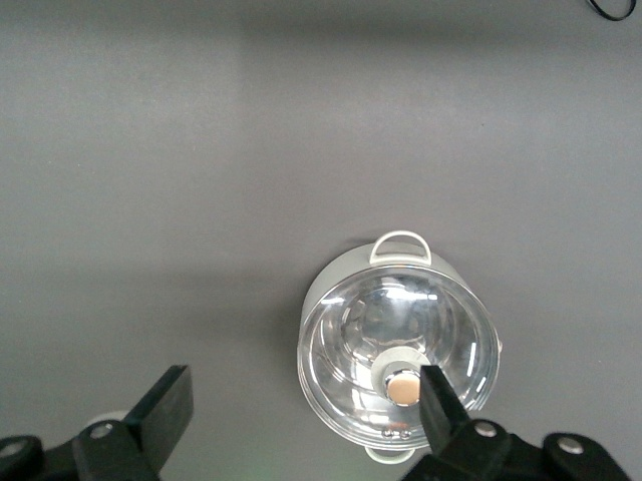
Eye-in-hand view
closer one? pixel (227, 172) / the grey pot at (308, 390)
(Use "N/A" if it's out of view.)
The nearer one is the grey pot at (308, 390).
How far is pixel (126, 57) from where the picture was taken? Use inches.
About 20.7 inches.
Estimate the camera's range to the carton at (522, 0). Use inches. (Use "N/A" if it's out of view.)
N/A
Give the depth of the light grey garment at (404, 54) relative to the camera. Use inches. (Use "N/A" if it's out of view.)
N/A
